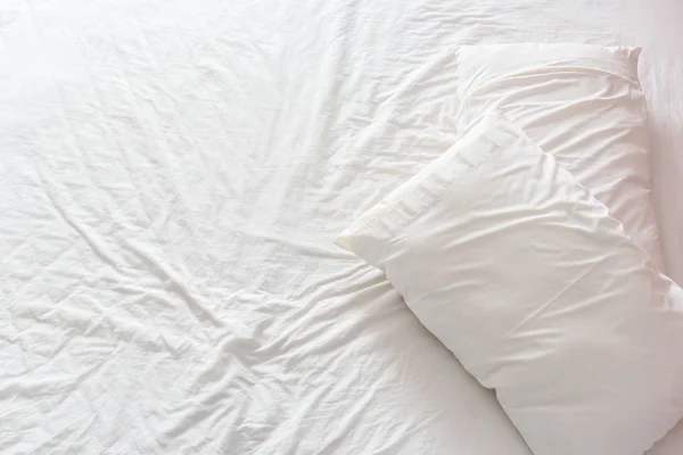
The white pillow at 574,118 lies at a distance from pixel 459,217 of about 0.49 meters.
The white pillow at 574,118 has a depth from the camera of 2.62 meters.
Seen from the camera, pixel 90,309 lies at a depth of 2.37 meters.
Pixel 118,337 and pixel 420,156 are 0.89 meters apart.
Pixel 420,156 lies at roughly 2.69 meters from the camera.
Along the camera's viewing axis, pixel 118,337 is 2.33 meters out.
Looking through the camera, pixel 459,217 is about 2.35 meters away.
